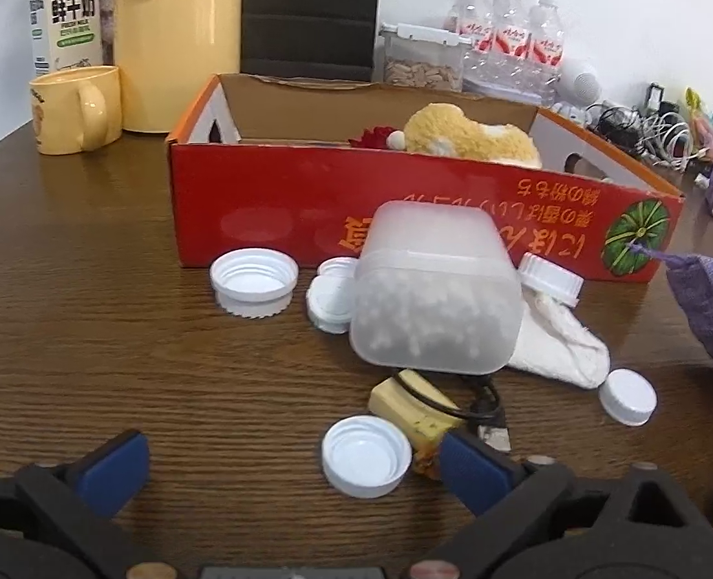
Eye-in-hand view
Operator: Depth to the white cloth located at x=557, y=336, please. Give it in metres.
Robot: around 0.223 metres
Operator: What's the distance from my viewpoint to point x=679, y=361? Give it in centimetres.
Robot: around 23.9 centimetres
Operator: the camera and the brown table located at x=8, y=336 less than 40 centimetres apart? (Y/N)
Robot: Y
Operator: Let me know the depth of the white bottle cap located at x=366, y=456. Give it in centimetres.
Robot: around 15.5 centimetres
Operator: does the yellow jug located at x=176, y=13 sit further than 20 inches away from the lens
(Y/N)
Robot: N
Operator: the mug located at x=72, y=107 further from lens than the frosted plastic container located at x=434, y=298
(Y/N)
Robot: Y
